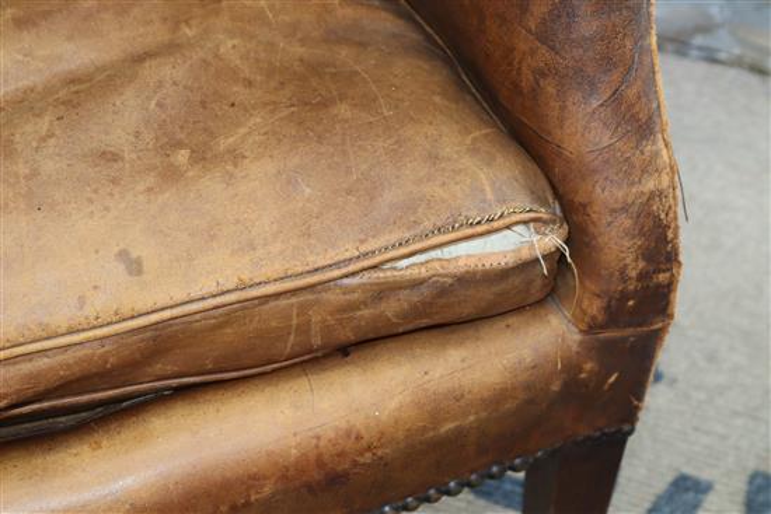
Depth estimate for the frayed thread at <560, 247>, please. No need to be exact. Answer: 100 cm
